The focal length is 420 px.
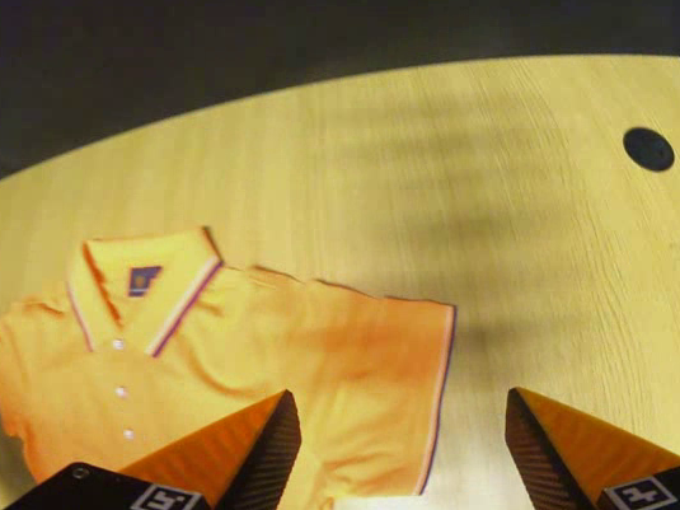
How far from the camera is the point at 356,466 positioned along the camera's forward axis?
0.775ft

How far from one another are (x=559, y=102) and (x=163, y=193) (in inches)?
15.54

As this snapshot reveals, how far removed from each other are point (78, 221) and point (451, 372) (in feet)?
1.367

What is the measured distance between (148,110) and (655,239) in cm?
51.5

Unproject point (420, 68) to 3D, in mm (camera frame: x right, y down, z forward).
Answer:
(76, -212, 363)

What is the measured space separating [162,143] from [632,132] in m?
0.479

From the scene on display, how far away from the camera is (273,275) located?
1.014 feet

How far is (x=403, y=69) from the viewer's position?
1.182 ft

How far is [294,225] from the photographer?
325 mm

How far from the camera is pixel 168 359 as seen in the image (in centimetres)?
29.7

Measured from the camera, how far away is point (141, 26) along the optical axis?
263mm

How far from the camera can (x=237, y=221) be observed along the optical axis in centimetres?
33.9

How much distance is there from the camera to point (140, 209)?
37.5 centimetres

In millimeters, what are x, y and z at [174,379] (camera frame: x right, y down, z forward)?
(-131, 111, 288)

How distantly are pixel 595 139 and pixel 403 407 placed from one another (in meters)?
0.294

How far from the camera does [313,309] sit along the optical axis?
11.45 inches

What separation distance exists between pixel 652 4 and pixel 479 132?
0.739 ft

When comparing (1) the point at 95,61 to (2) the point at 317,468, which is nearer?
(2) the point at 317,468

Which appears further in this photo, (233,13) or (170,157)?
(170,157)

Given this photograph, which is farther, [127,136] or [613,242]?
[127,136]

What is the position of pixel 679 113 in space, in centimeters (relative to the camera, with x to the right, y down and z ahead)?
(33.4, -15.7, 27.7)

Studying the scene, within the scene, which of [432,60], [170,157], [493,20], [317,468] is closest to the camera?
[317,468]

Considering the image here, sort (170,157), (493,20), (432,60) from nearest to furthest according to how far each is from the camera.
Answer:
(493,20), (432,60), (170,157)
